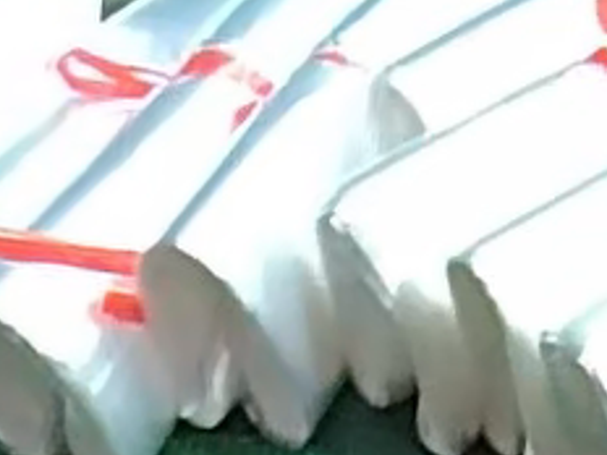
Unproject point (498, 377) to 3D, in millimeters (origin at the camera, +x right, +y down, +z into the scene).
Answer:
(49, 38, 384)

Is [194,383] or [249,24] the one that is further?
[249,24]

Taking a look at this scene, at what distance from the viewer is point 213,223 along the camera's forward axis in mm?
389

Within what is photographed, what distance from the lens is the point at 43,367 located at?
38.9cm

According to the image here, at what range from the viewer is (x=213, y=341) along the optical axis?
40.2 centimetres

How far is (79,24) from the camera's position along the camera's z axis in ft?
1.683

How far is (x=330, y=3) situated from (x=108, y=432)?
15.8cm

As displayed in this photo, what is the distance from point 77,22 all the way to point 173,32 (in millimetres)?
33

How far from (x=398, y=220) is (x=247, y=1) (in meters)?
0.119

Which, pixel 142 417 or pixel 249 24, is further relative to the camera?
pixel 249 24

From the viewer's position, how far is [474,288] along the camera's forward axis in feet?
1.203

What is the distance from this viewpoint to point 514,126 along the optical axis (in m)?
0.416

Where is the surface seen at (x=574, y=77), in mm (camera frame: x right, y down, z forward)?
(74, -41, 420)

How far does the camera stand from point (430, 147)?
1.323 ft

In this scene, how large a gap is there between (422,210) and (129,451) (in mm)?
98

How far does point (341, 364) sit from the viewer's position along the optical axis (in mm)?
410

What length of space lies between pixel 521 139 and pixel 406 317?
0.223 ft

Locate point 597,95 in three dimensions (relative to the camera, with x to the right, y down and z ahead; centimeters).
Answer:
(8.1, -3.6, 42.1)

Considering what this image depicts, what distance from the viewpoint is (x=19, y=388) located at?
1.310 ft
